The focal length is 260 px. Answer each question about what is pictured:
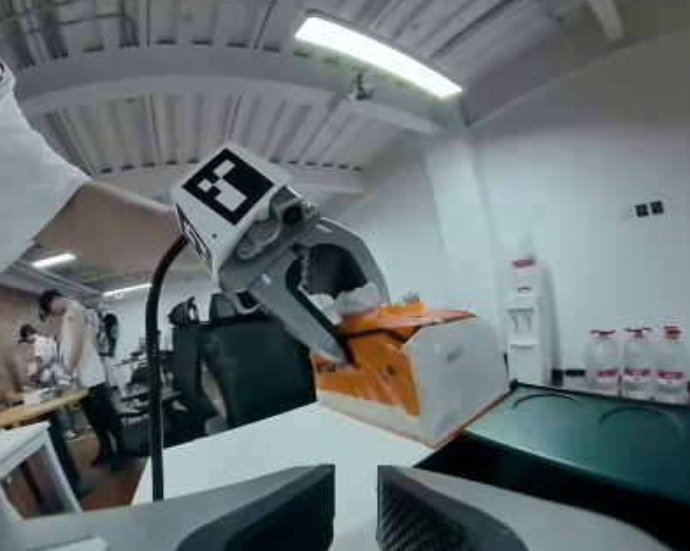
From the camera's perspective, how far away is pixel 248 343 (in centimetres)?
110.8

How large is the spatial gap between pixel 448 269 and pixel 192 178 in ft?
9.310

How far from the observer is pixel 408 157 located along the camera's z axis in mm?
3389

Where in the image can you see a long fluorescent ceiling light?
(378, 57)

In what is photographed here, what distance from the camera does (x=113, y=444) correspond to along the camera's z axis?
5.166ft

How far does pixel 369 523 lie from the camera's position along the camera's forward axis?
215mm

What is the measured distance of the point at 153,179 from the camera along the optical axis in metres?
3.133

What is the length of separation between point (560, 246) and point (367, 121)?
2.453 m

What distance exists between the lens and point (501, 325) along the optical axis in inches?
89.20

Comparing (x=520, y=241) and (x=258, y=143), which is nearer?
(x=520, y=241)

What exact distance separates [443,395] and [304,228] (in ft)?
0.548

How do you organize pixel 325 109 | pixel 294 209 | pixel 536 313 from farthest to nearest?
pixel 325 109, pixel 536 313, pixel 294 209

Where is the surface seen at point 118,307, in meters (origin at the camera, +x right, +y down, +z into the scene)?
(-3.765, 0.347, 3.651)

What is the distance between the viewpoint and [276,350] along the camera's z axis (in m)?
1.174

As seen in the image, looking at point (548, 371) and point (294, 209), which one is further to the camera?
point (548, 371)

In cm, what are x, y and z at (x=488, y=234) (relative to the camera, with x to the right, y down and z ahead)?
(137.0, -44.1, 241.3)

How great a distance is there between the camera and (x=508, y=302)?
198.0 centimetres

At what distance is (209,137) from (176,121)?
0.445 m
